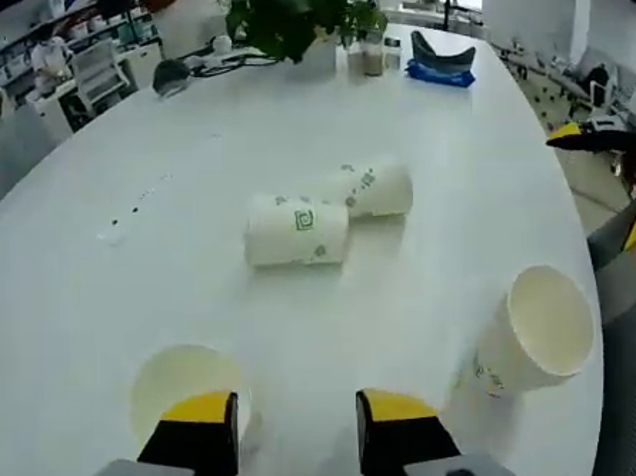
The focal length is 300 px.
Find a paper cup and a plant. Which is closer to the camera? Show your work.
Paper cup: pixel (289, 230), depth ≈ 24.0 cm
Plant: pixel (289, 9), depth ≈ 47.3 cm
Compare the depths: 24.0 < 47.3
Closer to the camera: paper cup
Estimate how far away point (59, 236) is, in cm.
37.3
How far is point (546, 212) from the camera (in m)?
0.30
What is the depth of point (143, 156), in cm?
48.7
